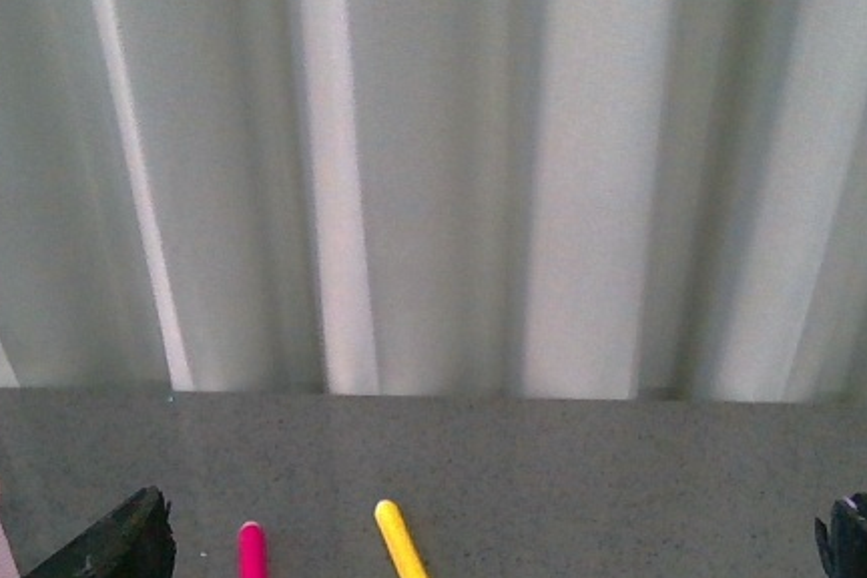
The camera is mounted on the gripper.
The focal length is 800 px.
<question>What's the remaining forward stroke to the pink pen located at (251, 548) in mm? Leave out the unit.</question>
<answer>281</answer>
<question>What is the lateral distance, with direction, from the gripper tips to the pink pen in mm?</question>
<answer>left 112</answer>
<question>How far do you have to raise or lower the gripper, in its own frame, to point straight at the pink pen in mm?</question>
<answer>down 286</answer>
